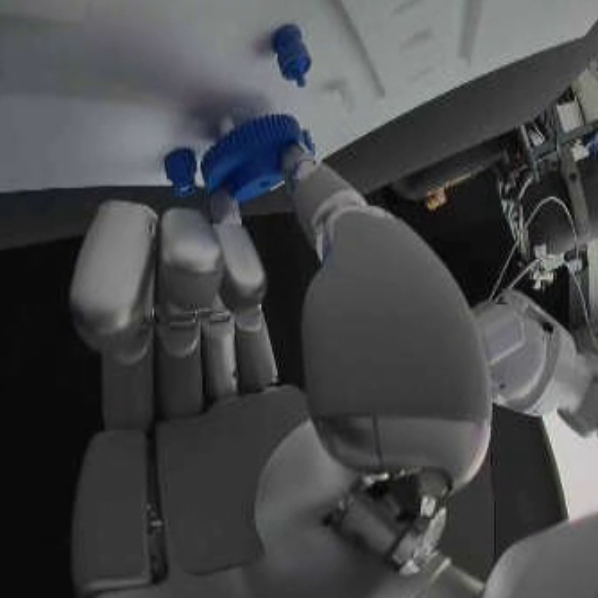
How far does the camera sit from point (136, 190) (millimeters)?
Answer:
161mm
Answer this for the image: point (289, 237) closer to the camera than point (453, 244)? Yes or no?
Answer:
Yes
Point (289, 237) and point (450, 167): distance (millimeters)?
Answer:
944mm
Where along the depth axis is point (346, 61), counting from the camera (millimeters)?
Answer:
103mm
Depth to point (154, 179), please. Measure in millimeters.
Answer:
147mm
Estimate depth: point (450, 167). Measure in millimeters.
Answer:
1095mm
